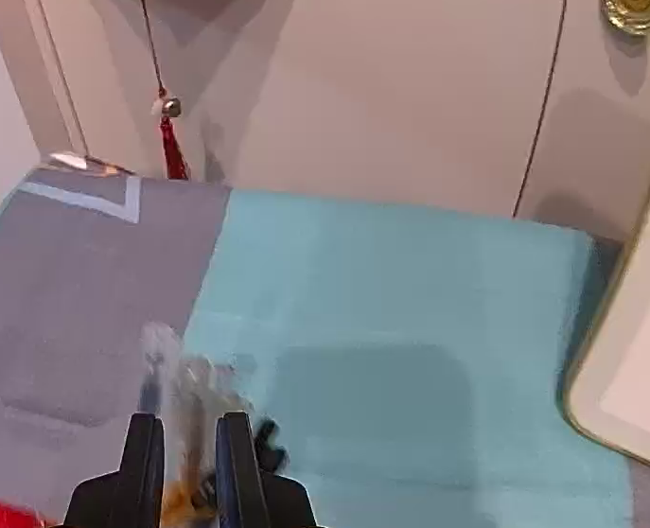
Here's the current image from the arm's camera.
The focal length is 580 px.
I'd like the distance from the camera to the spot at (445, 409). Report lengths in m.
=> 0.287
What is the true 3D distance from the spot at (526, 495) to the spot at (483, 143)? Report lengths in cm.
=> 39.1
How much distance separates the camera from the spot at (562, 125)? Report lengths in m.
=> 0.532
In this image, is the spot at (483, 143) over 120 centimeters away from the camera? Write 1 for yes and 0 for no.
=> 0
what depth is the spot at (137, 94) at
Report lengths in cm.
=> 59.9
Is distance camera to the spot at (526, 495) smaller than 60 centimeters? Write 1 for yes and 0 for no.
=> 1
